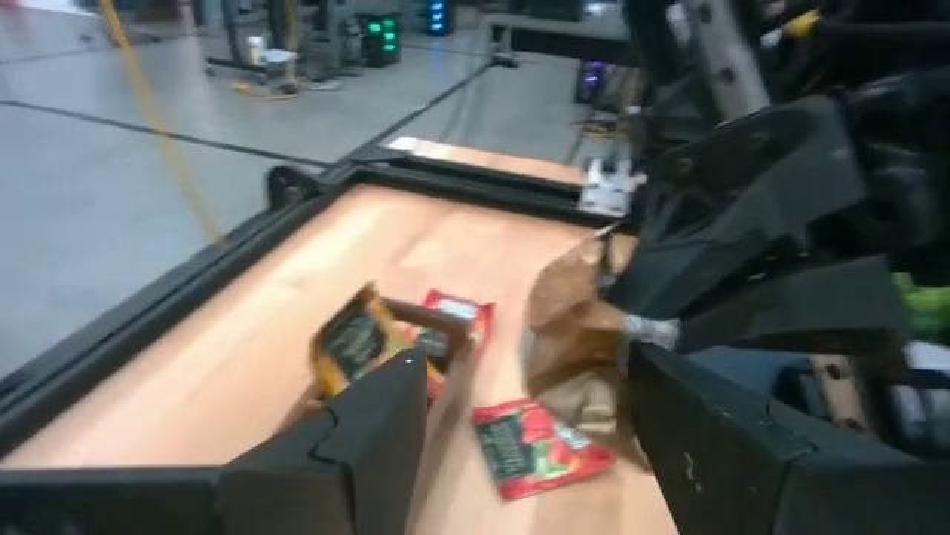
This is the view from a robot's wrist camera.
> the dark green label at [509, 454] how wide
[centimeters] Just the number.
2.4
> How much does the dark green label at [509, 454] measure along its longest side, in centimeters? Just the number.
3.9
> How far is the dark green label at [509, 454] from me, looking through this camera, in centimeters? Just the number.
29.7
